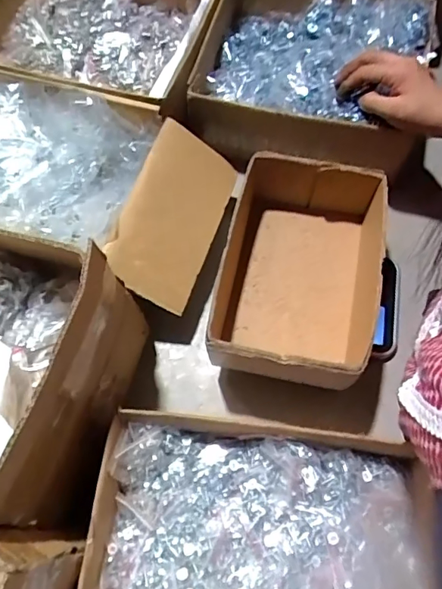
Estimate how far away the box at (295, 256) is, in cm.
56.1
